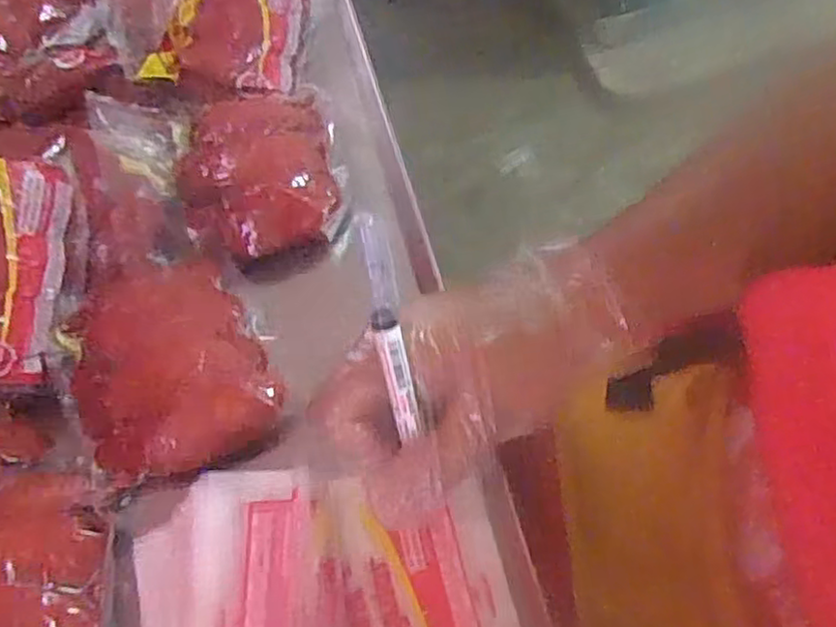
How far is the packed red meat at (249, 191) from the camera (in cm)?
44.5
